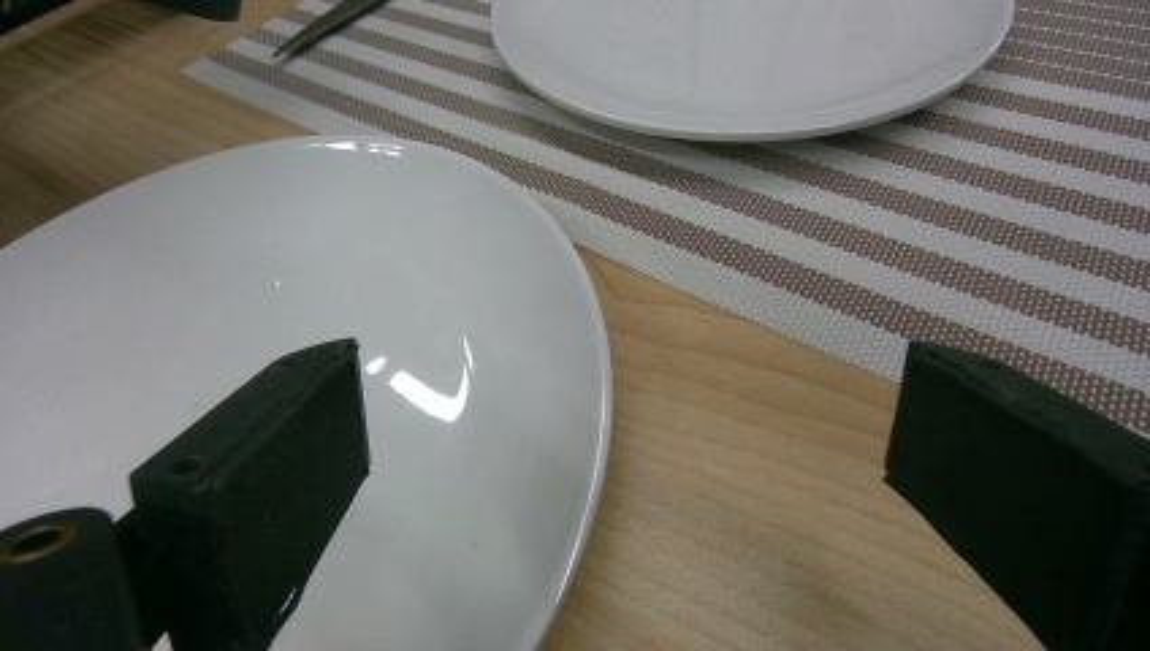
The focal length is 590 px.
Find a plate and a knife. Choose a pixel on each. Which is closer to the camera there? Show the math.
Plate: at (682, 69), depth: about 23.3 cm
Knife: at (324, 28), depth: about 28.9 cm
Compare the depths: 23.3 < 28.9
Answer: plate
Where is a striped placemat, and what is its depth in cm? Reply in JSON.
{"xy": [945, 226], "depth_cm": 17.6}
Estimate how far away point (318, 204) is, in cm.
19.4
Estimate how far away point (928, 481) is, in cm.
8.5
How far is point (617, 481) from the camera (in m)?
0.141
